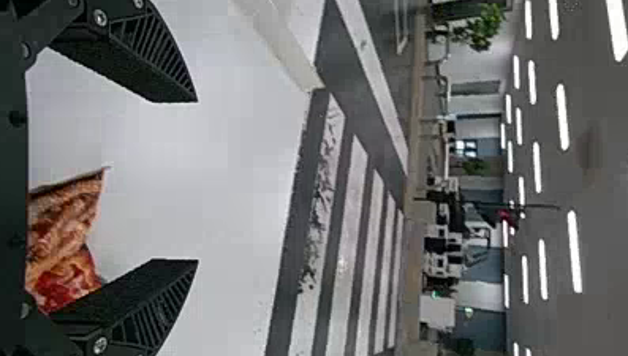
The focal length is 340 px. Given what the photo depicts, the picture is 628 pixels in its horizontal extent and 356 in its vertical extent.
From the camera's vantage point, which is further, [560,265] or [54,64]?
[560,265]

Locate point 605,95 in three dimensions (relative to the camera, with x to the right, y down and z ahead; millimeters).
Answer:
(3795, -1074, 4428)

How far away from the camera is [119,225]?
34.3 cm

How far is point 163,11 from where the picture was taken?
0.39 m

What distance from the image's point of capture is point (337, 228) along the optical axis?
10.304 ft

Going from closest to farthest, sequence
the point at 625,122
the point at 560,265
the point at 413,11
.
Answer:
1. the point at 625,122
2. the point at 560,265
3. the point at 413,11

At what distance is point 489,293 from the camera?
1319.8 cm

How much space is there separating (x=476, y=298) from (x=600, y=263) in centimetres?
1000.8

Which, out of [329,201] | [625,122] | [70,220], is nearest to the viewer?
[70,220]

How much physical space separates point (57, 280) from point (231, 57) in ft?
1.18

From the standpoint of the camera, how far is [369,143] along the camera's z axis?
4.13m

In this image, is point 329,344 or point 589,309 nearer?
point 329,344

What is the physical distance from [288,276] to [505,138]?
13.75 meters

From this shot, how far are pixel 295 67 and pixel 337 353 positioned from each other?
3128 mm

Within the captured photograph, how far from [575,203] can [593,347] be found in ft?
6.92

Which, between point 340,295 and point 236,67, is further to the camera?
point 340,295

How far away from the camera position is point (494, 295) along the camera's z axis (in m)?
13.11

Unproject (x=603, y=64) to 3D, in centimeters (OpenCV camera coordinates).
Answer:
(388.1, -152.9, 455.5)

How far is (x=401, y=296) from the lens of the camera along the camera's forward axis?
6276 millimetres

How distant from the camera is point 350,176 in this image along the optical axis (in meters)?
3.45

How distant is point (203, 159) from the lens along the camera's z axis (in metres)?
0.46

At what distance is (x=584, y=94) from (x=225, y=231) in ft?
21.24

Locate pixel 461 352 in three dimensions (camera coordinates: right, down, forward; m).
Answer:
(5.687, 6.739, 13.143)
